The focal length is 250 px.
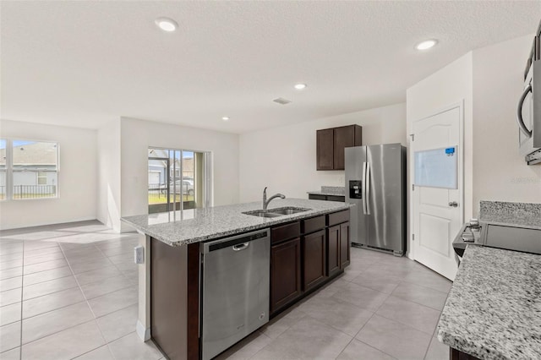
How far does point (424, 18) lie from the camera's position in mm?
2064

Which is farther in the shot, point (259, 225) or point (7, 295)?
point (7, 295)

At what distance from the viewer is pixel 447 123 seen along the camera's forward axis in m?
3.01

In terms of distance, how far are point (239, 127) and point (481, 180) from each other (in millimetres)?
5362

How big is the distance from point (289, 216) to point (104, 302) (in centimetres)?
212

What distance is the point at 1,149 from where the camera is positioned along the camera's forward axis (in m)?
5.70

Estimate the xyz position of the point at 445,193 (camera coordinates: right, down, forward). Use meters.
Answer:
(2.16, 0.17, 3.07)

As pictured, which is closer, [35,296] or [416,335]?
[416,335]

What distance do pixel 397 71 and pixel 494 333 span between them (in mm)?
3221

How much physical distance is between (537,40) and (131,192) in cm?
634

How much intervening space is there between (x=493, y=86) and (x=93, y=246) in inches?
245

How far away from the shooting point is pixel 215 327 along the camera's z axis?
1716 mm

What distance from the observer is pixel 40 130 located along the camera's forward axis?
6164mm

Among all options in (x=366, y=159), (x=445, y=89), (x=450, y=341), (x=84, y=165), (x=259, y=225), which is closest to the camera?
(x=450, y=341)

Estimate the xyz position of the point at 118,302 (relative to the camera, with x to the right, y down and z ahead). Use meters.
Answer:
(-1.57, 1.28, 2.57)

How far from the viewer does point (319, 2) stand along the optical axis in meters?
1.88

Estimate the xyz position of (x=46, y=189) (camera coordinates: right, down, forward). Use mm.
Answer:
(-5682, 246, 6273)

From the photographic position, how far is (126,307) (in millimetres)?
2492

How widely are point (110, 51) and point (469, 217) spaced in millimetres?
4215

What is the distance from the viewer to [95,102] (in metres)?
4.34

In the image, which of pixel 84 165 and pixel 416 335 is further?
pixel 84 165

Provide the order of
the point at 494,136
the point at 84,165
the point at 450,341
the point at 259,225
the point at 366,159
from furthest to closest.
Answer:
the point at 84,165 → the point at 366,159 → the point at 494,136 → the point at 259,225 → the point at 450,341

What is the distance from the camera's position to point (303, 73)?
124 inches
